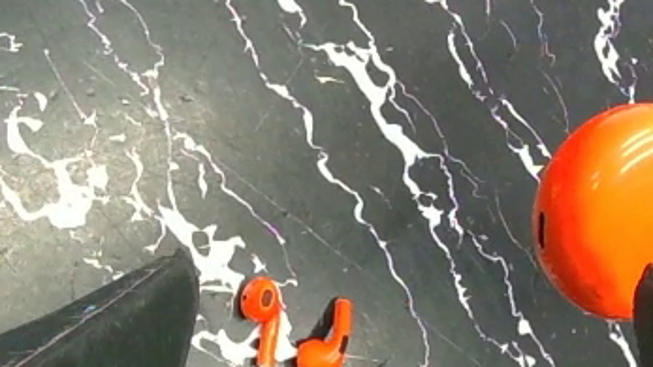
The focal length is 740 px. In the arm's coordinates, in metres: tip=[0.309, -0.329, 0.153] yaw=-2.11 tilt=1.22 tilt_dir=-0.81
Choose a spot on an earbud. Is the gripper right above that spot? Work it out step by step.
Earbud: pixel (322, 356)
Going straight down, the gripper lands at: (191, 319)
Gap right in the image ≈ 0.045 m
Gap up in the image ≈ -0.011 m
Image right, in the arm's axes = (cos(yaw), sin(yaw)) = (cos(-2.11), sin(-2.11)) = (-0.513, -0.858)
Image up, in the arm's axes = (-sin(yaw), cos(yaw)) = (0.858, -0.513)
Move = gap right × image right + gap up × image up = 0.045 × (-0.513, -0.858) + (-0.011) × (0.858, -0.513) = (-0.033, -0.033) m
New position = tip + move = (0.309, -0.329) + (-0.033, -0.033) = (0.276, -0.362) m
Length of the move = √((-0.033)² + (-0.033)²) = 0.047 m
Lined up (within 0.02 m)? 0.047 ≥ 0.02, so no
